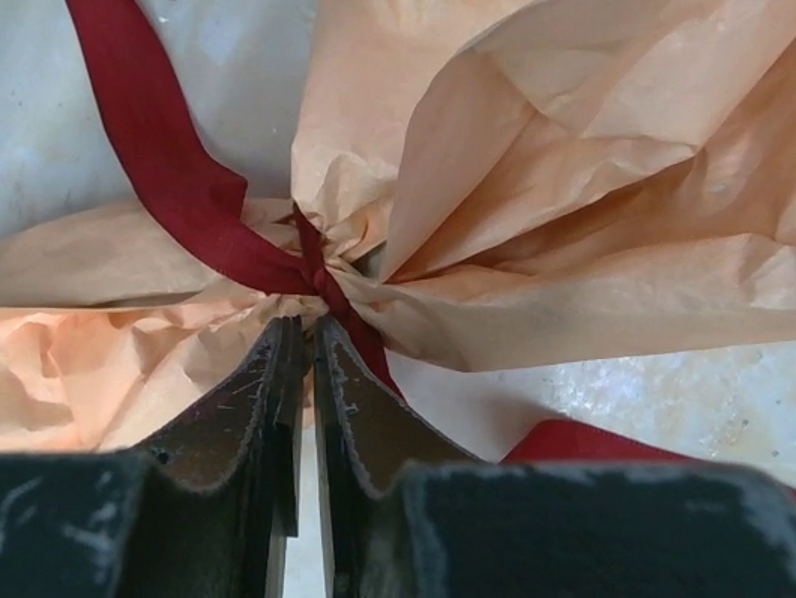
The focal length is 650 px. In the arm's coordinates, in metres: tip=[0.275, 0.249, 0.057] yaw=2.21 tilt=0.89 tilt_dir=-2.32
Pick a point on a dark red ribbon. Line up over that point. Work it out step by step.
Dark red ribbon: pixel (191, 191)
Where the gripper would land: (338, 311)
Gap right in the picture ≈ -0.041 m
Gap up in the picture ≈ 0.034 m
Picture right, in the arm's axes = (cos(yaw), sin(yaw)) = (cos(2.21), sin(2.21)) = (-0.597, 0.803)
Picture up, in the arm's axes = (-sin(yaw), cos(yaw)) = (-0.803, -0.597)
Move = gap right * picture right + gap up * picture up = -0.041 * (-0.597, 0.803) + 0.034 * (-0.803, -0.597) = (-0.003, -0.053) m
Goal = tip + move = (0.275, 0.249) + (-0.003, -0.053) = (0.272, 0.196) m
Length of the move = sqrt((-0.003)^2 + (-0.053)^2) = 0.053 m
Lined up already (within 0.02 m)? 0.053 >= 0.02, so no
